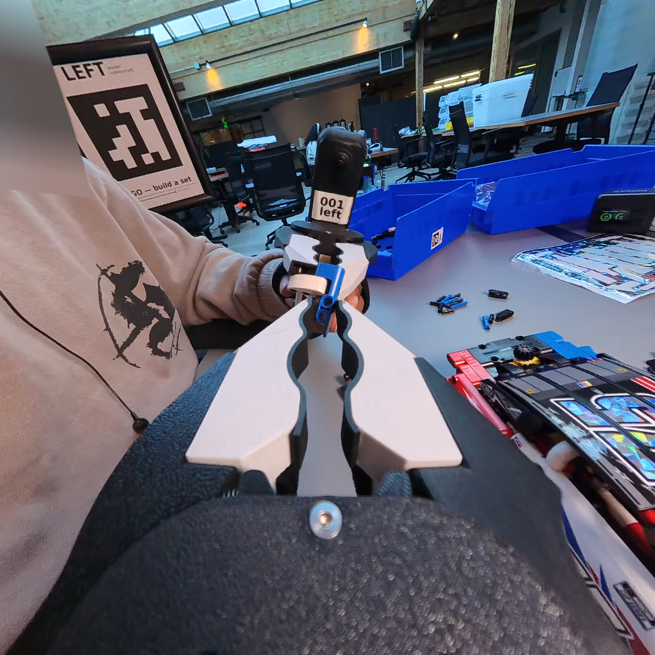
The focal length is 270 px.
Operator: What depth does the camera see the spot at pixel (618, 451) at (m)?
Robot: 0.121 m.
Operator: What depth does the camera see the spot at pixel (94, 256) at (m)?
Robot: 0.283 m.
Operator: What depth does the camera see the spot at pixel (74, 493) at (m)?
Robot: 0.189 m.
